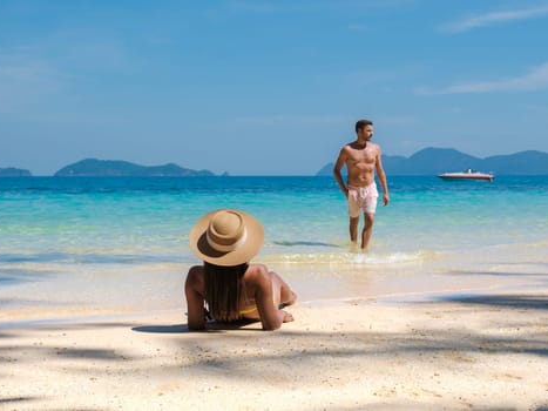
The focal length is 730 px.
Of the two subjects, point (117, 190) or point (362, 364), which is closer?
point (362, 364)

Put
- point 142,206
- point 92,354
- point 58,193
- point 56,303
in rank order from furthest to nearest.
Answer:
point 58,193, point 142,206, point 56,303, point 92,354

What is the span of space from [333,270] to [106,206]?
64.2 feet

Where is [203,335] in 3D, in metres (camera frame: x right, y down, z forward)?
(-0.46, 0.85, 4.79)

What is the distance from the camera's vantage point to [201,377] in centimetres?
371

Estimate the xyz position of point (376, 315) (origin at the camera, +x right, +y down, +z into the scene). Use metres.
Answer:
(0.74, 0.80, 5.30)

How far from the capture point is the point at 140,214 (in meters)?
20.8

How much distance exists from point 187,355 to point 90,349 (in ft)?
1.96

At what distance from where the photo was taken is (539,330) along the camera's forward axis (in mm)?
4649

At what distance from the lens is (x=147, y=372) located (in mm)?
3811

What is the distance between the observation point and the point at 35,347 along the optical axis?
14.5 feet

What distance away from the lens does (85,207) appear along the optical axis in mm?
25661

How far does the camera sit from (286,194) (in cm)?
4249

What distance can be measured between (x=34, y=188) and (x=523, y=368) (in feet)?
197

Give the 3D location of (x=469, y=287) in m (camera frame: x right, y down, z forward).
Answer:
(1.92, 0.80, 7.09)

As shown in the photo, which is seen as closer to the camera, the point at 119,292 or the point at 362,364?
the point at 362,364

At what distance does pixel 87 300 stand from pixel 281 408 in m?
3.77

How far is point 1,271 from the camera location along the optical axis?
847 cm

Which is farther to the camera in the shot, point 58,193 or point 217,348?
point 58,193

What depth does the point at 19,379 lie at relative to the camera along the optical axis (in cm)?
371

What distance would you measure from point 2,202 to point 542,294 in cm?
2743

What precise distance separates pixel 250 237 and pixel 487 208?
19.8 meters

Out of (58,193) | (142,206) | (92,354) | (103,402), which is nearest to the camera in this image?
(103,402)
